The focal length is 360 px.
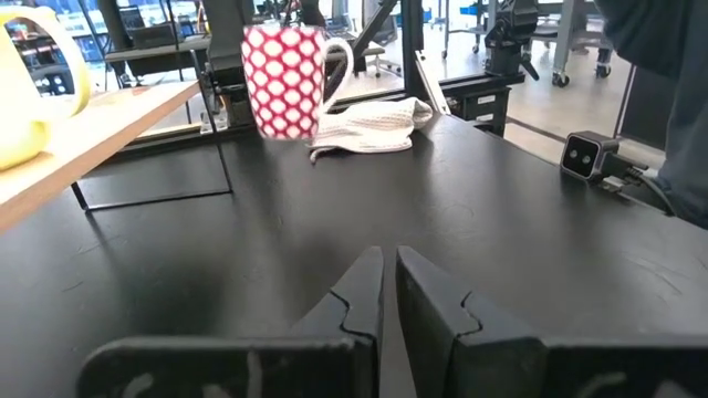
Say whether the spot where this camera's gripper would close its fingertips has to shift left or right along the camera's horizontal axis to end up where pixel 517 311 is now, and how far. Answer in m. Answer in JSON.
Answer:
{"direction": "right", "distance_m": 0.110}

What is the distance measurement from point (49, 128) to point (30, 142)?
15 mm

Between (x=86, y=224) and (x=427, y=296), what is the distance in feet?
1.74

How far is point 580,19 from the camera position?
3.49 m

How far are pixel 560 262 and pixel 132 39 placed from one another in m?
1.26

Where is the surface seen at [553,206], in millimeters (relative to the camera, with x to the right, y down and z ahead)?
(210, 4, 379)

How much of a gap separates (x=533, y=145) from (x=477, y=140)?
2.32m

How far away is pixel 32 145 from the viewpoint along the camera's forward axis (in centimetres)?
21.5

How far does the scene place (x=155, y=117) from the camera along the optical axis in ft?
1.06

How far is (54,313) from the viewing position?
1.051 ft

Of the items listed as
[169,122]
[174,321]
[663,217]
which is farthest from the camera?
[169,122]

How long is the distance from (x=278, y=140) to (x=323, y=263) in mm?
365

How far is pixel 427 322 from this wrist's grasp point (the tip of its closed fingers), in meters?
0.04

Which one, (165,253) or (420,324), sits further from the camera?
(165,253)

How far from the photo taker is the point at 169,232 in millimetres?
419

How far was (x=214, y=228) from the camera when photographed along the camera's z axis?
1.363 feet

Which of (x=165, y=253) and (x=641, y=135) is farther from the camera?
(x=641, y=135)

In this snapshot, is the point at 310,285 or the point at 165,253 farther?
the point at 165,253

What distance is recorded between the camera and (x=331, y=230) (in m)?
0.39

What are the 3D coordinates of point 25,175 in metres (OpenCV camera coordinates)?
(-0.186, -0.015, 0.198)

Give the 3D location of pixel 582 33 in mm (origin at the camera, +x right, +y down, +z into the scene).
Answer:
(2254, -1689, 3537)

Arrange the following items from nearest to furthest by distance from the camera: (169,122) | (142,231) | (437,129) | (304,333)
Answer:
(304,333) < (142,231) < (437,129) < (169,122)

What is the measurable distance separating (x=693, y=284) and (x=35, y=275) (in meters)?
0.60

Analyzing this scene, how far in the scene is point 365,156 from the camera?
54.3cm

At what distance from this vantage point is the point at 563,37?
3.58 meters

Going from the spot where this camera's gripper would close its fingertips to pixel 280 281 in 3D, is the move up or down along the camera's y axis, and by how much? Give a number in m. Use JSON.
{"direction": "down", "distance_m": 0.053}

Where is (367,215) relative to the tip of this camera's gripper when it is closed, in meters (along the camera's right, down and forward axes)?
(0.002, -0.005, 0.295)
